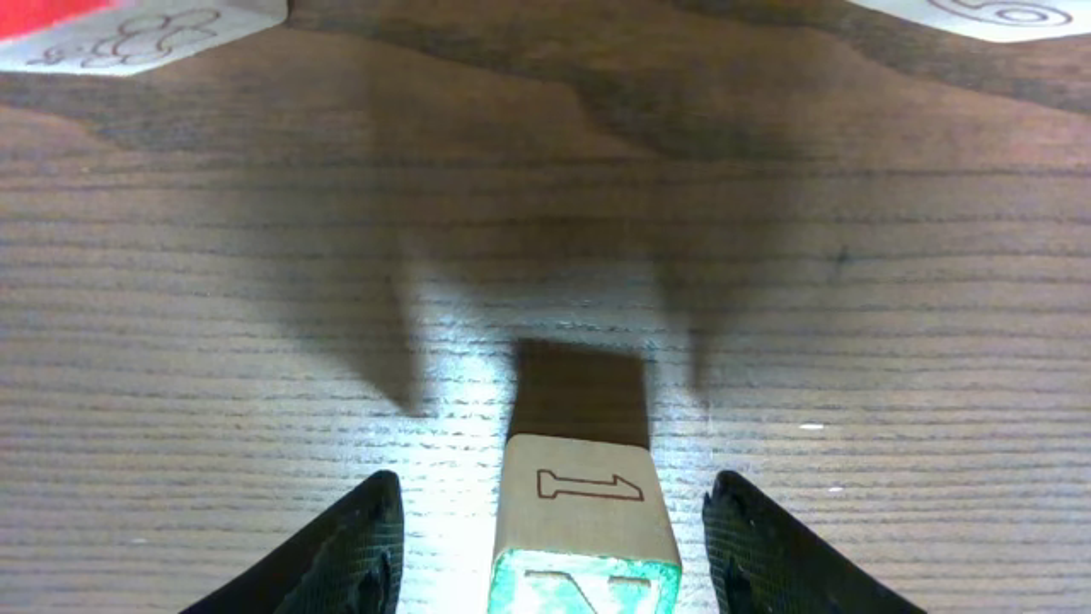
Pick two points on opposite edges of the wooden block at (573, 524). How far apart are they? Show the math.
Real size ≈ 2.9 cm
Opposite edges: (498, 524), (669, 524)
Size in pixels = 669 - 498 = 171 px
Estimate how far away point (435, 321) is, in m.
0.103
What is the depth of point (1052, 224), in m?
0.098
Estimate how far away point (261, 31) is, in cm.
8.4
